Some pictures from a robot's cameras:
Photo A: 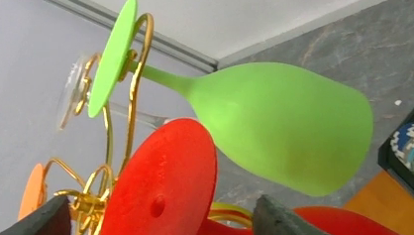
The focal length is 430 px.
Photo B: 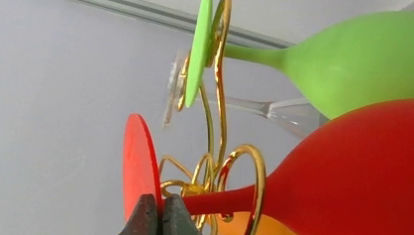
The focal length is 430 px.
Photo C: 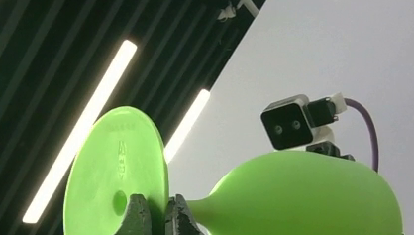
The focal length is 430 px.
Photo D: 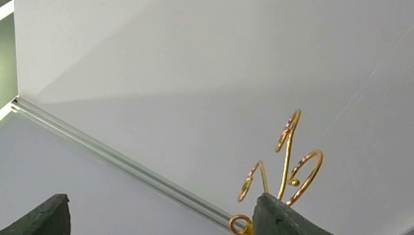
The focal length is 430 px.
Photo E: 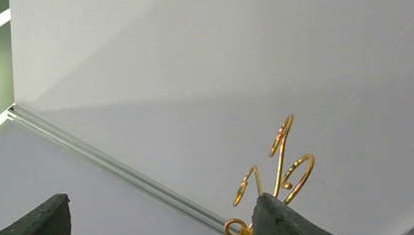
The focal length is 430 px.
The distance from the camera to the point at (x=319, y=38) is 70 centimetres.
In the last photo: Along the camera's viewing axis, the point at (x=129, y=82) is 91 centimetres out.
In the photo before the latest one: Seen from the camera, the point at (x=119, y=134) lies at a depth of 105 centimetres.
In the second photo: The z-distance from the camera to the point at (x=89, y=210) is 81 centimetres.
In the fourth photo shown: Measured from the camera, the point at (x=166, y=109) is 93 centimetres away.
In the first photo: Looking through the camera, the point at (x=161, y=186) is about 17 centimetres away.
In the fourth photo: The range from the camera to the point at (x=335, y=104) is 76 centimetres.
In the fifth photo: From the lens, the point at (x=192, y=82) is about 85 centimetres away.
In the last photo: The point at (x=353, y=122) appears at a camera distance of 77 centimetres.
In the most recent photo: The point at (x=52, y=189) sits 101 centimetres from the camera.
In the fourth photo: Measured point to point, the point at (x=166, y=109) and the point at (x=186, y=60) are 14 centimetres apart.
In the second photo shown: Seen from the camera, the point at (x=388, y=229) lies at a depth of 16 centimetres.
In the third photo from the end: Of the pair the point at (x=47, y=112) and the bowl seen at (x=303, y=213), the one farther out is the point at (x=47, y=112).
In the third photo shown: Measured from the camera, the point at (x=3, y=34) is 176 centimetres away.
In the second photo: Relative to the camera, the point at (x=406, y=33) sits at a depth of 25 centimetres.
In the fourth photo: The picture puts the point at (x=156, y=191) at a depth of 108 centimetres.
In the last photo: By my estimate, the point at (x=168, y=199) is 107 centimetres from the camera.
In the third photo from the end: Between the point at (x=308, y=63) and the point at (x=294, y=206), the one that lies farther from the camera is the point at (x=308, y=63).
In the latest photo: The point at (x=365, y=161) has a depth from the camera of 80 centimetres.
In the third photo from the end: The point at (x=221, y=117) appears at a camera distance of 94 centimetres.
